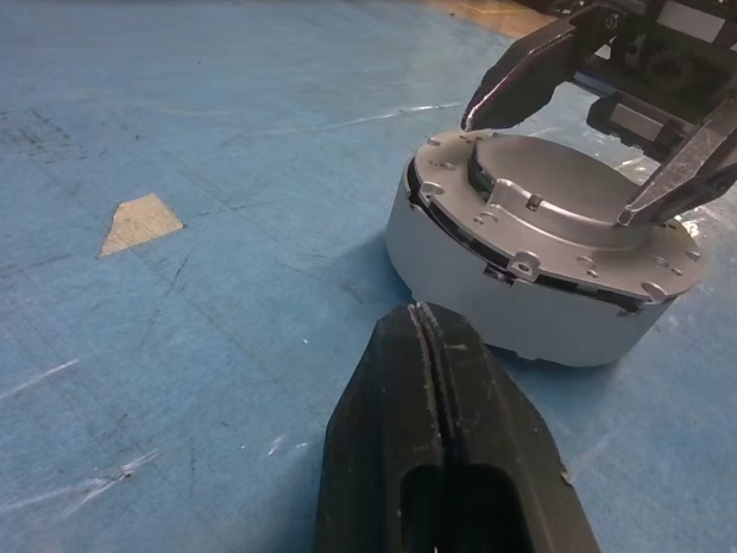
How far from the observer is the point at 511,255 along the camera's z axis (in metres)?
0.118

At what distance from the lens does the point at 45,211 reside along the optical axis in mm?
158

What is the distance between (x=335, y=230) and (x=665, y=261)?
10.9 centimetres

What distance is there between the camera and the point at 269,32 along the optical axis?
39.6cm

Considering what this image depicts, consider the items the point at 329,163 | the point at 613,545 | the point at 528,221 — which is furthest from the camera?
the point at 329,163

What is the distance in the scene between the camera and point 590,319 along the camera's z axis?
124 mm

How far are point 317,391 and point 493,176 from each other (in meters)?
0.077

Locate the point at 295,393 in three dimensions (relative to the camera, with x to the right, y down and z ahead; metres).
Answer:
(-0.019, 0.030, 0.121)

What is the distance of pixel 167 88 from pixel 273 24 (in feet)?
0.667

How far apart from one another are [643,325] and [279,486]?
104 millimetres

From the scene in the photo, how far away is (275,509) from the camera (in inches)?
3.87

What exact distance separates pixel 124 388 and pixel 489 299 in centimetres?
9.5

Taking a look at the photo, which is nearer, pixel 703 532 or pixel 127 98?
pixel 703 532

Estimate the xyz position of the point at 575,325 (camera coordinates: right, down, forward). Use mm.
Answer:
(56, 13, 126)

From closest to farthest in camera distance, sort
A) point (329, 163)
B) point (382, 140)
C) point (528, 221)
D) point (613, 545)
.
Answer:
point (613, 545), point (528, 221), point (329, 163), point (382, 140)

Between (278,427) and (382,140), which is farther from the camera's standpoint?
(382,140)

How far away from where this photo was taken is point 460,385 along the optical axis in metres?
0.067

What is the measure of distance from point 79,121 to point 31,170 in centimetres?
4.7

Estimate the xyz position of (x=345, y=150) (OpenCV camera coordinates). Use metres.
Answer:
(-0.012, -0.065, 0.242)

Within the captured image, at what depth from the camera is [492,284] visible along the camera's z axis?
0.403 ft

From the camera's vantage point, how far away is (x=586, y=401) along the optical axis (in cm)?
14.1

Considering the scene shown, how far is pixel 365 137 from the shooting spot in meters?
0.263
